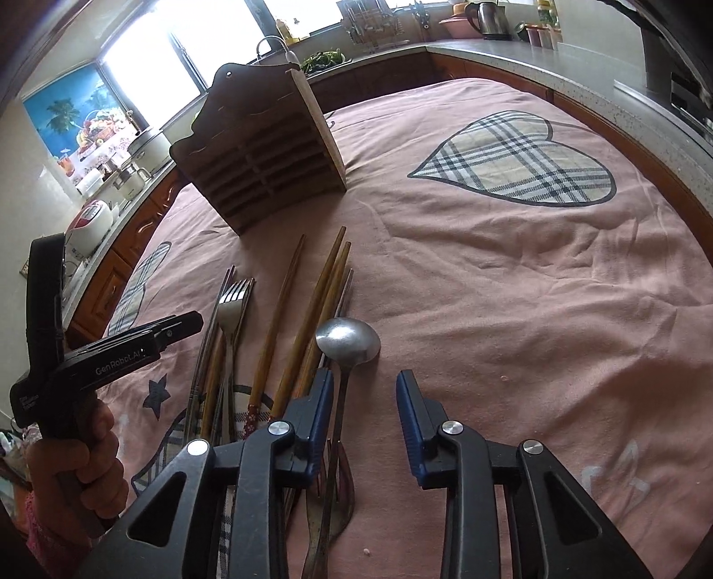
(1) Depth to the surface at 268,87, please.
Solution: 0.179 meters
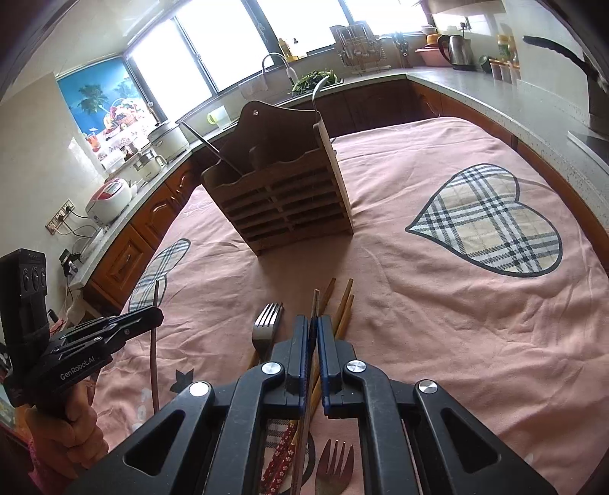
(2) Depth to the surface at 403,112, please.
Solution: 1.016 meters
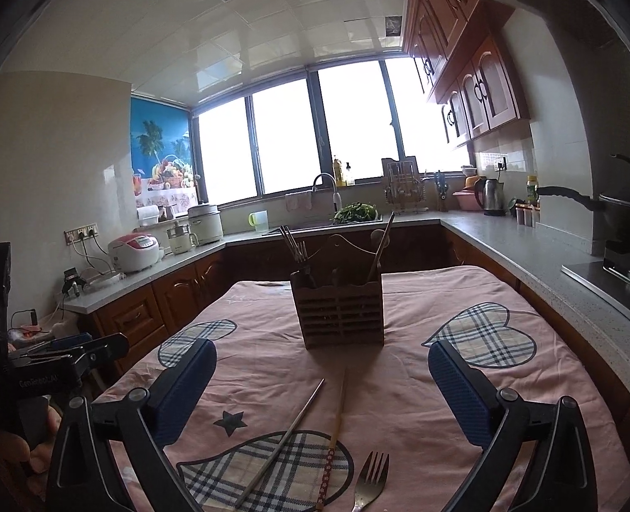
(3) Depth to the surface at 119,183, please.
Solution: 1.379 meters
